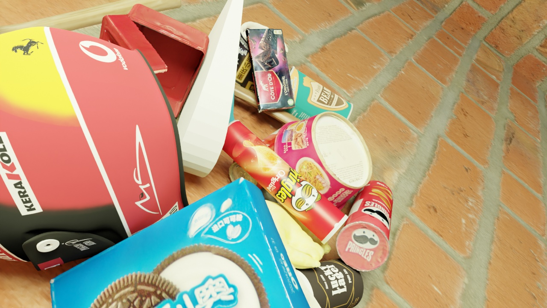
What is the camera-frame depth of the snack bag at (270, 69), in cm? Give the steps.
Edges: (264, 28), (277, 109)
Real span across the line of sight ≈ 15.2 cm
Span in the image = √((277 - 264)² + (109 - 28)²) = 82 px
Focal length ≈ 390 px
Depth = focal length · real span / span in the image = 390 · 15.2 / 82 = 72.3 cm
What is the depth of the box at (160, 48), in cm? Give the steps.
Edges: (104, 16), (185, 101)
Real span across the line of sight ≈ 18.2 cm
Span in the image = √((185 - 104)² + (101 - 16)²) = 117 px
Depth = focal length · real span / span in the image = 390 · 18.2 / 117 = 60.7 cm
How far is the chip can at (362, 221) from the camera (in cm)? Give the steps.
Edges: (370, 180), (363, 271)
Real span across the line of sight ≈ 15.0 cm
Span in the image = √((370 - 363)² + (271 - 180)²) = 91 px
Depth = focal length · real span / span in the image = 390 · 15.0 / 91 = 64.3 cm
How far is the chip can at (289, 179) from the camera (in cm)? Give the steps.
Edges: (227, 133), (336, 231)
Real span across the line of sight ≈ 21.4 cm
Span in the image = √((336 - 227)² + (231 - 133)²) = 147 px
Depth = focal length · real span / span in the image = 390 · 21.4 / 147 = 56.8 cm
